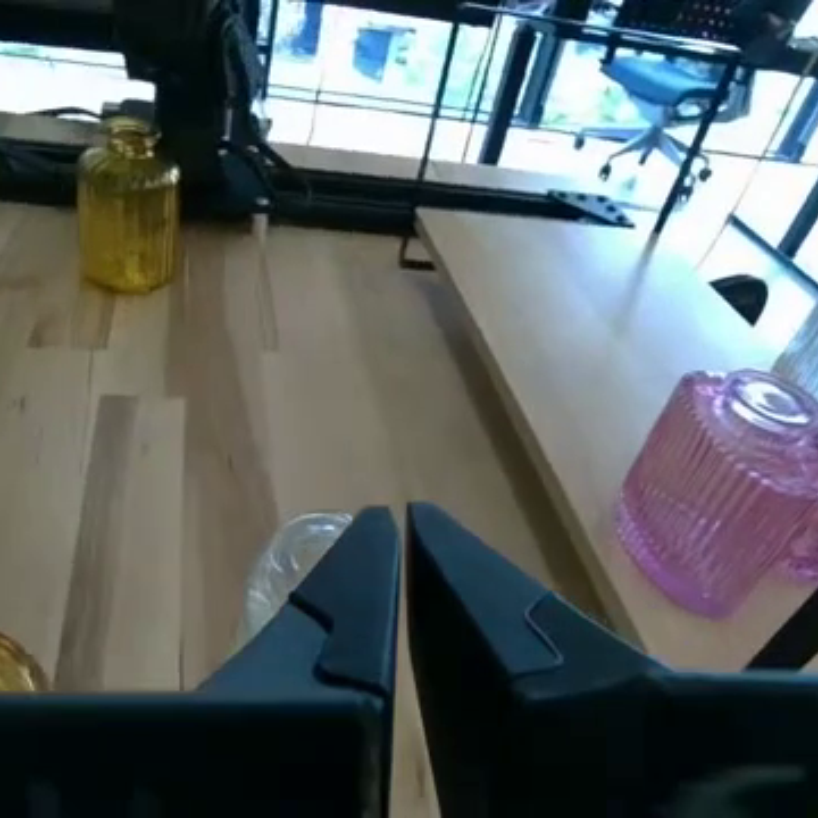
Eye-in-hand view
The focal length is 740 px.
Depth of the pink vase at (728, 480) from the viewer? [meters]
0.251 m.
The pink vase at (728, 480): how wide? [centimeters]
6.3 cm.
